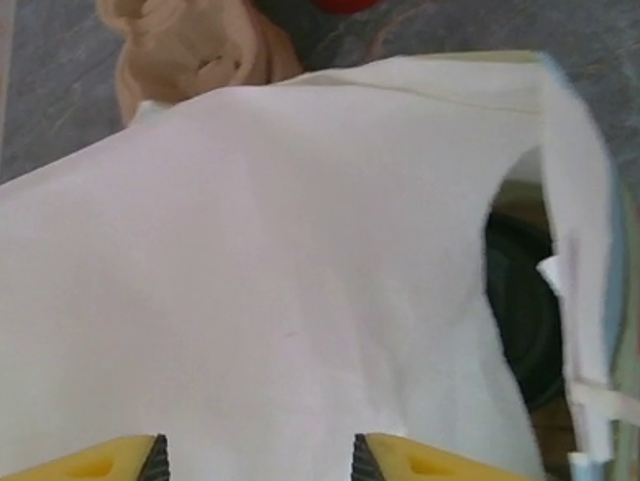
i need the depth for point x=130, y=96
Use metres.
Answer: 0.409 m
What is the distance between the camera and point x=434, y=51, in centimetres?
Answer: 43.4 cm
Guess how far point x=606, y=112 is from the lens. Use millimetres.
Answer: 377 mm
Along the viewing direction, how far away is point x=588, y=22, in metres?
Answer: 0.388 m
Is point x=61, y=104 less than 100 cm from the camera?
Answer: yes
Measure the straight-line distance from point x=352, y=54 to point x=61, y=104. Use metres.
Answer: 0.331 m
